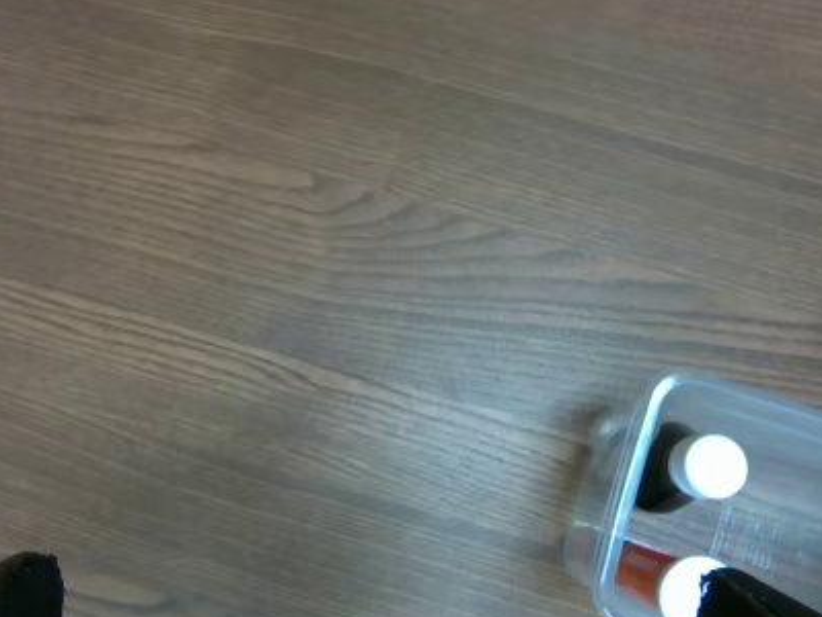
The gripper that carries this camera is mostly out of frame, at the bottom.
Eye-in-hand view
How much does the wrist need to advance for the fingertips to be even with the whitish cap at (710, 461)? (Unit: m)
0.191
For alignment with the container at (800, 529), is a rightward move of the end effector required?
Yes
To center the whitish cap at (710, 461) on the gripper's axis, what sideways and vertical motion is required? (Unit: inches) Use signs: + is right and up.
6.2, -4.4
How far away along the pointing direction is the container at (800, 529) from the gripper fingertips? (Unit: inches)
10.3
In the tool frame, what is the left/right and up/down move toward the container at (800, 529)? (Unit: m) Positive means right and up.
0.271, -0.213
